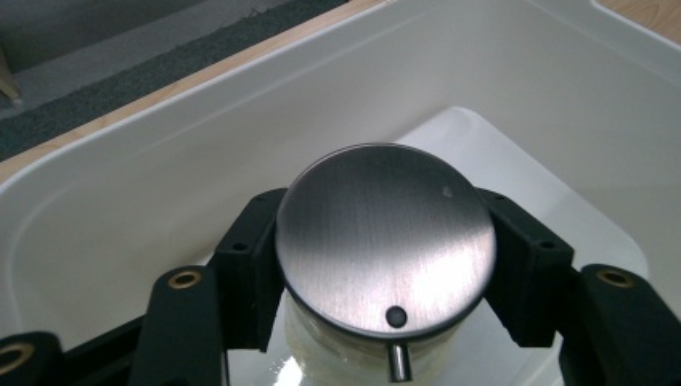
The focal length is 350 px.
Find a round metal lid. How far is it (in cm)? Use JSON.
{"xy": [386, 251], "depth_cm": 7.4}
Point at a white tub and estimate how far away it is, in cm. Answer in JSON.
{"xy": [119, 209], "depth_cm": 14.2}
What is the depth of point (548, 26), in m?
0.177
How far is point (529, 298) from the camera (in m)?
0.072
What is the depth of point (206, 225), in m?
0.183
